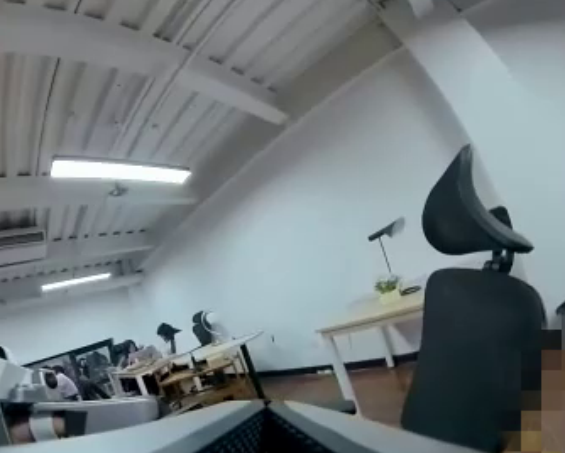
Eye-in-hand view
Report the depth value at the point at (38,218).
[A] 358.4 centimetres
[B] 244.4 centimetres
[B]
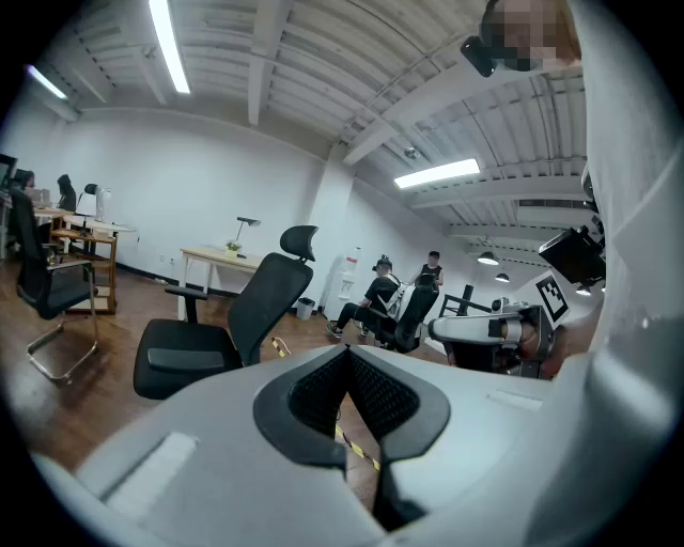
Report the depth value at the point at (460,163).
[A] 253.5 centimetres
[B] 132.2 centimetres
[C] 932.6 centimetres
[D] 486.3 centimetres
[B]
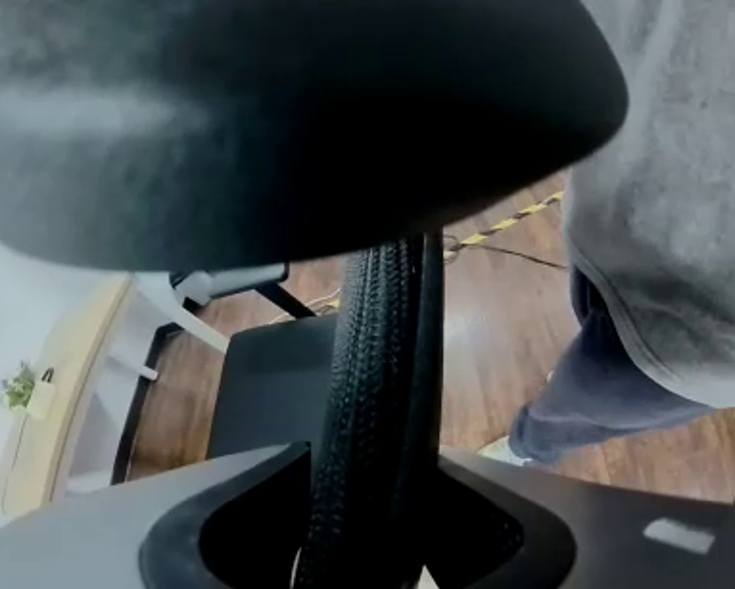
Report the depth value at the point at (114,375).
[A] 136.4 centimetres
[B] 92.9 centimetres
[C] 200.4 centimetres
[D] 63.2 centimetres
[A]
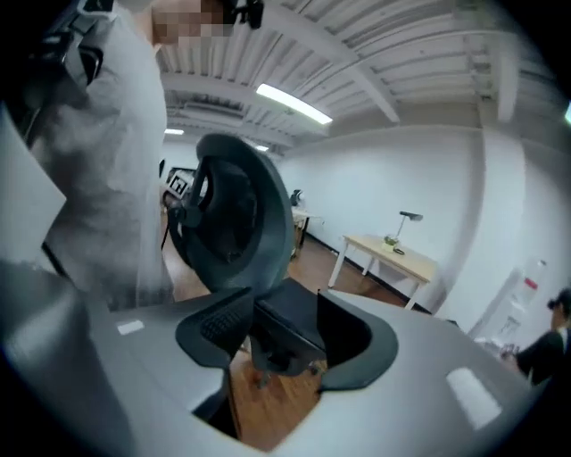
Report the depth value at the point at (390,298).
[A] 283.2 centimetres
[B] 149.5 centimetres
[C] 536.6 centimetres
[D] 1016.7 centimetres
[B]
